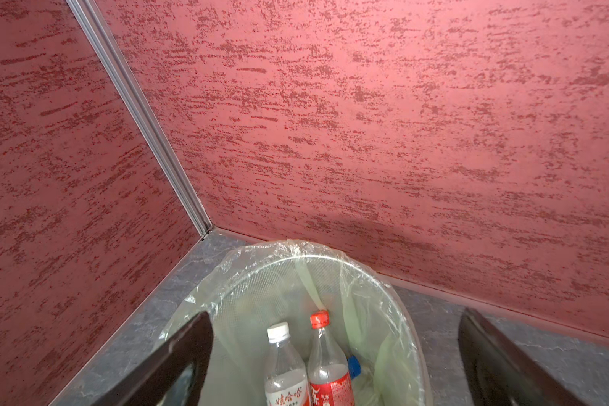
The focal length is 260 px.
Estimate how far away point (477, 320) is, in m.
0.08
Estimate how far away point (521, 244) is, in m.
0.46
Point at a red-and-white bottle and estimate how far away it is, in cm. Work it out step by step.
Pixel: (332, 394)
Edge pixels: (307, 366), (346, 360)
Size in the image = √((346 − 307)² + (366 − 360)²) = 39 px
True size ≈ 6.0 cm
Depth = focal length × true size / size in the image = 260 × 6.0 / 39 = 40.0 cm
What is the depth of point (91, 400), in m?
0.51
